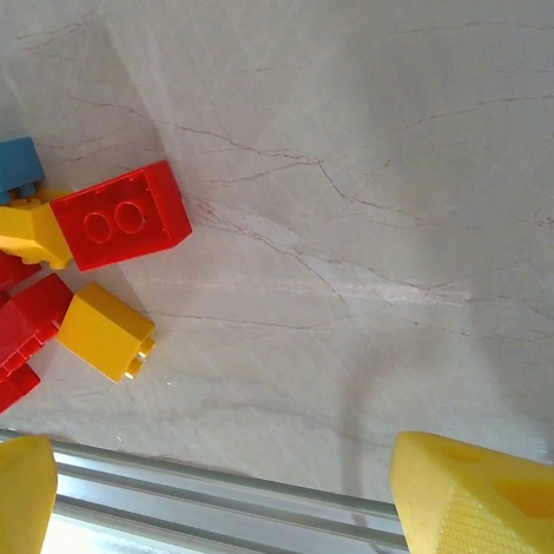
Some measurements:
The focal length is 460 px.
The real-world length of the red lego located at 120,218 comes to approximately 0.05 m.
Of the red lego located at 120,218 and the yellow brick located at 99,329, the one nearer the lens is the red lego.
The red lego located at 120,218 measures 0.03 m across.
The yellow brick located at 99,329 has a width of 0.04 m.
